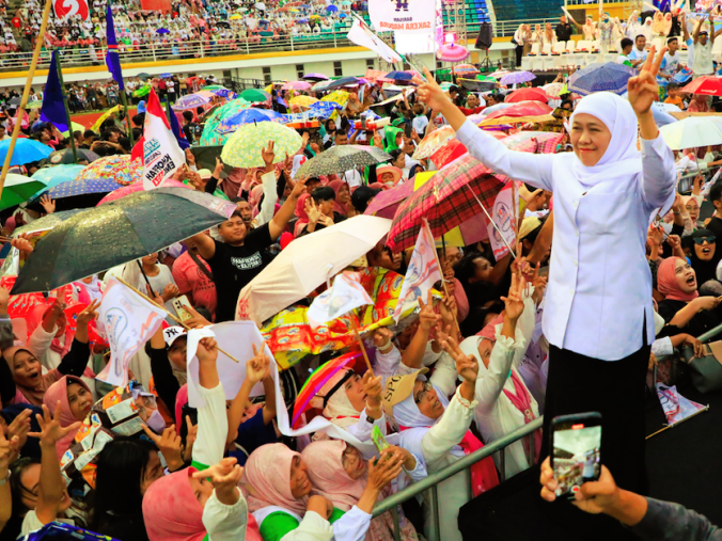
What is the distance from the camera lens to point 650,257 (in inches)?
171

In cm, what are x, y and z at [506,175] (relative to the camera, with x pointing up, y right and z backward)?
(33, 51, -245)

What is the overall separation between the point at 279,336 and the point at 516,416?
44.6 inches

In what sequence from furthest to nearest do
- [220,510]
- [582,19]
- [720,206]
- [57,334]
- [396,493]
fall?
1. [582,19]
2. [720,206]
3. [57,334]
4. [396,493]
5. [220,510]

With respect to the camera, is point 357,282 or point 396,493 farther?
point 357,282

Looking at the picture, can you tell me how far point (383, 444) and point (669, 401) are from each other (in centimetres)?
155

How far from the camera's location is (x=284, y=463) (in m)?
2.54

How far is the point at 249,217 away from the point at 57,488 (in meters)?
2.81

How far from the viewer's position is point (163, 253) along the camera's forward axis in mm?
5293

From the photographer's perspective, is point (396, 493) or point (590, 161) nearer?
point (590, 161)

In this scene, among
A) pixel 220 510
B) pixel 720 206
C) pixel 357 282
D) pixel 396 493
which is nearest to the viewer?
pixel 220 510

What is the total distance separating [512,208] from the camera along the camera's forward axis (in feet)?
11.7

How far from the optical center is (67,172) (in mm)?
6676

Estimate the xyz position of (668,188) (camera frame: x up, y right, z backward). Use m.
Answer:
(0.24, 0.90, -2.06)

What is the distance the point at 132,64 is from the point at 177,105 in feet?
46.1

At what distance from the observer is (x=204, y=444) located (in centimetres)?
256

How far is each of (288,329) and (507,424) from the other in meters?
1.09

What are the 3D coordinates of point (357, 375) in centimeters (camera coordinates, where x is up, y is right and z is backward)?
(-45, -2, -305)

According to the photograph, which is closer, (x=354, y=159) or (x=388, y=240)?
(x=388, y=240)

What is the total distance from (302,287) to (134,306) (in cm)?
78

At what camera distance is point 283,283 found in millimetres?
3469

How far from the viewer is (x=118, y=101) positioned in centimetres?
2212

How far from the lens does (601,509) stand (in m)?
1.46
